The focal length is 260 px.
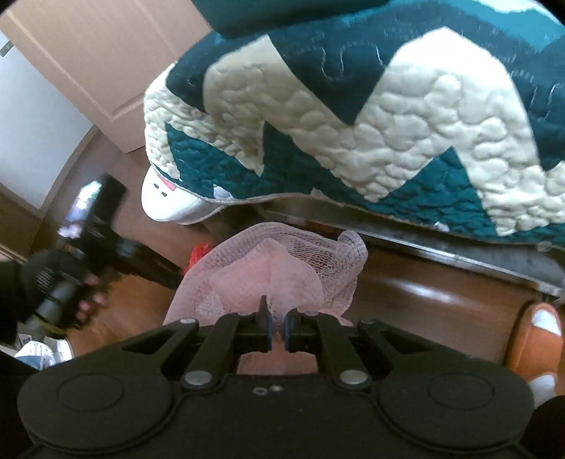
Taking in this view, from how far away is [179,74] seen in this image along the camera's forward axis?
21.0 centimetres

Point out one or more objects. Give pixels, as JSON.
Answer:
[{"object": "pink mesh bag", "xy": [275, 268]}]

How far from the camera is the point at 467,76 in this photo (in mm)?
97

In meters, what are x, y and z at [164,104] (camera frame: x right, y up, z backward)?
(-0.127, 0.147, -0.244)

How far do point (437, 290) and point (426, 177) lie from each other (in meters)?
0.295

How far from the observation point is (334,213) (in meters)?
0.404

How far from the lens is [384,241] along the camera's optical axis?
0.365 m

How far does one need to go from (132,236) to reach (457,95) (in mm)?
894

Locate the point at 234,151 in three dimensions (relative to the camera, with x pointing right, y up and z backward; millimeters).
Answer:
(-53, 100, -292)

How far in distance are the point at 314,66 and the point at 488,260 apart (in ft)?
1.056

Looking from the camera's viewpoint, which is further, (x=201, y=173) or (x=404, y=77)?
(x=201, y=173)

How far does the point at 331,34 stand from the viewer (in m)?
0.144

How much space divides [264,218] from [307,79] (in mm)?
353

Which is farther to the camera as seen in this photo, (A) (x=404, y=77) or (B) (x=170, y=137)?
(B) (x=170, y=137)

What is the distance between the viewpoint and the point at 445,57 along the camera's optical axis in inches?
3.99

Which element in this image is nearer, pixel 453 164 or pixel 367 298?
pixel 453 164

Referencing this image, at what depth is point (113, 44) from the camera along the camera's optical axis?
53.8 centimetres

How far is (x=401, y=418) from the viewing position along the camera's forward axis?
0.039 metres
